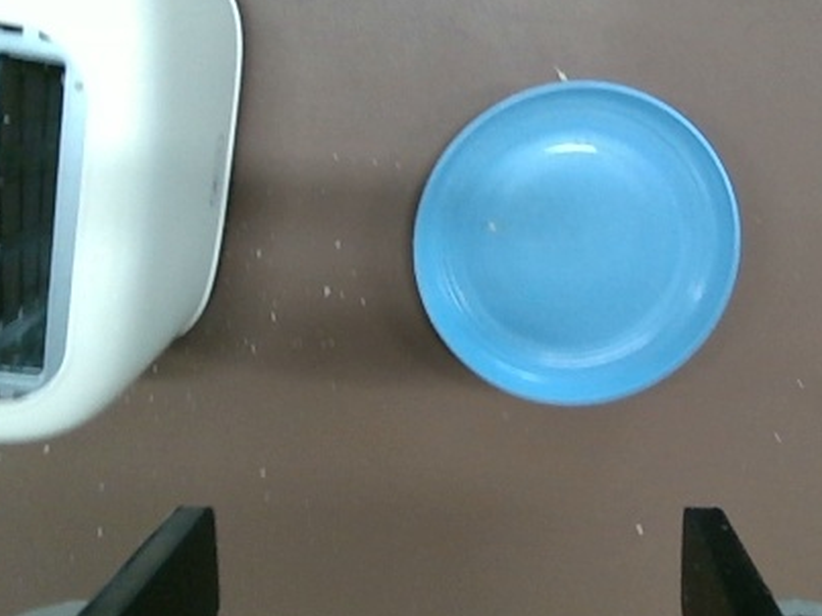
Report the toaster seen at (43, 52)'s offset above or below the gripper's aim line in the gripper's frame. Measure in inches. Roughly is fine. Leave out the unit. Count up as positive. +5
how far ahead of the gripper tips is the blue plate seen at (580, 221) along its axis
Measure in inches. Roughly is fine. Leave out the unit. 13
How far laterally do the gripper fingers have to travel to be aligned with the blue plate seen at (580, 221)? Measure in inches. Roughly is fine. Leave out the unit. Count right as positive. +2
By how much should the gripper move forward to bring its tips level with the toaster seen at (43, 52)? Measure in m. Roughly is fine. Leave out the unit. 0.14
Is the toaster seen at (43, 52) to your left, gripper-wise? Yes
